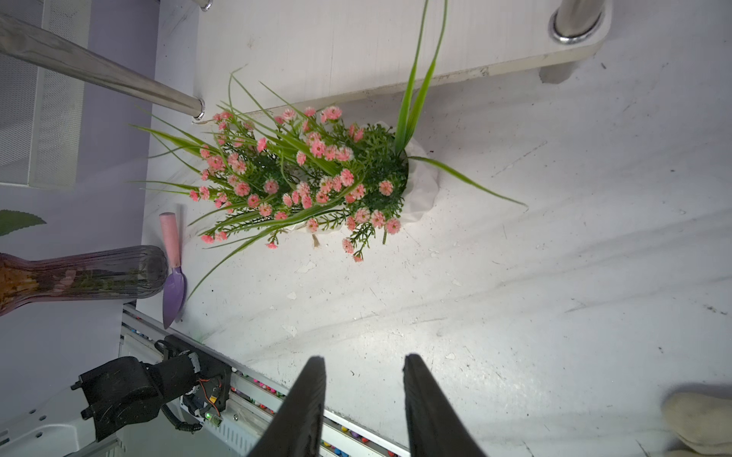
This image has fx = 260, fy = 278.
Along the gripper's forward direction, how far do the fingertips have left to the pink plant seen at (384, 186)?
Approximately 111mm.

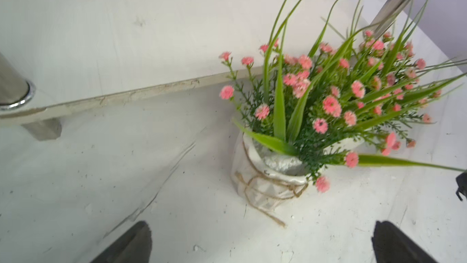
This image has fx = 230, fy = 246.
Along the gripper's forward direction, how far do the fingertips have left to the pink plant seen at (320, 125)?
Approximately 69mm.

